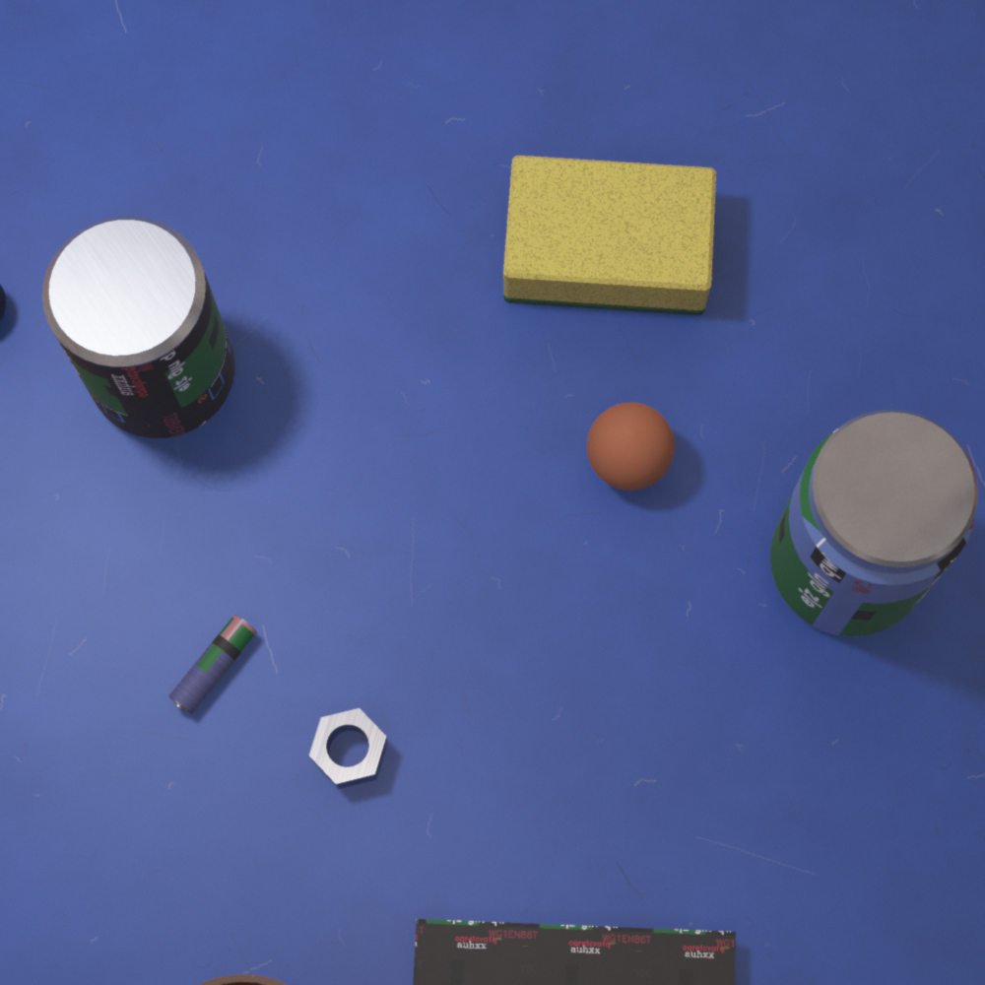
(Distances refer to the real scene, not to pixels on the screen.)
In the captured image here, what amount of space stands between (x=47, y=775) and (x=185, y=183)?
31.3cm

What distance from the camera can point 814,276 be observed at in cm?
100.7

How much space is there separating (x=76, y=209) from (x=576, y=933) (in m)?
0.45

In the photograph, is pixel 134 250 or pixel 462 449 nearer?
pixel 134 250

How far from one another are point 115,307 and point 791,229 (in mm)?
352

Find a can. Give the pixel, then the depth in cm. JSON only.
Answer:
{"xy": [140, 325], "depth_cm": 88.3}

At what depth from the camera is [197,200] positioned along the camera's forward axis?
1021mm

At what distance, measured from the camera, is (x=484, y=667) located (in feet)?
3.11

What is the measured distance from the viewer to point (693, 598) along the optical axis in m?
0.96

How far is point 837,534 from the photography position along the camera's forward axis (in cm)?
83.5

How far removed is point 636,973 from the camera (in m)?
0.89

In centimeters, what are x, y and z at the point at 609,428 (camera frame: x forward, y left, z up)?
(94.2, -5.6, 3.0)

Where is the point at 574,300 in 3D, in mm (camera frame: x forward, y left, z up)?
(993, -41, 97)

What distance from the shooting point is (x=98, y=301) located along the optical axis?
0.89 m

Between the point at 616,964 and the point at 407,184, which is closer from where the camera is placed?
the point at 616,964

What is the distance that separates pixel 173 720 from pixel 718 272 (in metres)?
0.35

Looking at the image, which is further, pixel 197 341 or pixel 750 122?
pixel 750 122

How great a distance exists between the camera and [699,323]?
999mm

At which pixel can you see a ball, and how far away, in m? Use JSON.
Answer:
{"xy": [630, 446], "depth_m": 0.937}
